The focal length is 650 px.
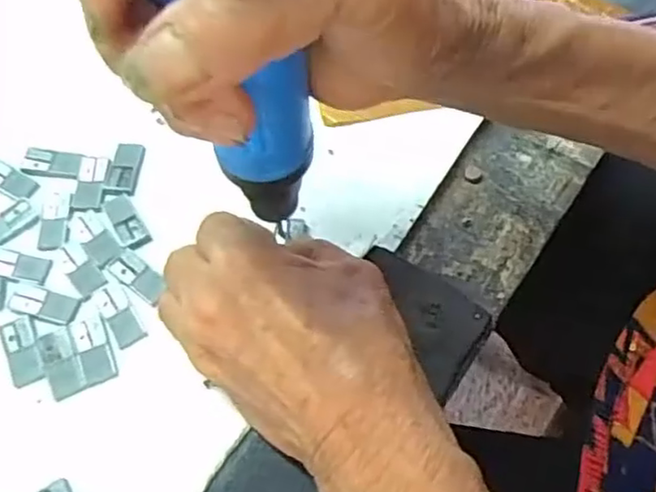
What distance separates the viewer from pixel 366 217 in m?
0.290

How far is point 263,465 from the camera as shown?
0.227 meters

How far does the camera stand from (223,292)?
0.204 m

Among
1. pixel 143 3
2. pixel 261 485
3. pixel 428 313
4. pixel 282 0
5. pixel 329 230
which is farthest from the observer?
pixel 329 230

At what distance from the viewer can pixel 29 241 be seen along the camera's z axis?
0.944ft

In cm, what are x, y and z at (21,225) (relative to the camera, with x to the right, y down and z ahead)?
(-13.8, -0.9, 29.2)

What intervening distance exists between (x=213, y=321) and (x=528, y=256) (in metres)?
0.147

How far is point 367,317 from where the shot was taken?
20.6 centimetres

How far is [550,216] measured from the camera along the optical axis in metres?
0.291

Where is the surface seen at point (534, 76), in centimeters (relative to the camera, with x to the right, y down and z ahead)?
(6.4, -5.2, 20.0)

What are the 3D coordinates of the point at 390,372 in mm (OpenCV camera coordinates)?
(19, 38, 194)

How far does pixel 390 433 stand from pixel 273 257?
0.212 ft

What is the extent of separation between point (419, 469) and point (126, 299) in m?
0.147

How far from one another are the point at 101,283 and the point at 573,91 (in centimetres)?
19.9

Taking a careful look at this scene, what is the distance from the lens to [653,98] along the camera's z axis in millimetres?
213

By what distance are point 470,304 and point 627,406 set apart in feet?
0.388

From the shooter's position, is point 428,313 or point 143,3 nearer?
point 143,3

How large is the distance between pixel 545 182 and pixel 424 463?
0.166 meters

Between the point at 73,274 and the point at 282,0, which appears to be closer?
the point at 282,0

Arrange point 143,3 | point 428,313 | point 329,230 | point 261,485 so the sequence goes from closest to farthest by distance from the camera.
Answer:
point 143,3 < point 261,485 < point 428,313 < point 329,230

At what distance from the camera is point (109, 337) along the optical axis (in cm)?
26.4

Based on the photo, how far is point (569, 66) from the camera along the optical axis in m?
0.200

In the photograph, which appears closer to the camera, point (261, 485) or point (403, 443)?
point (403, 443)
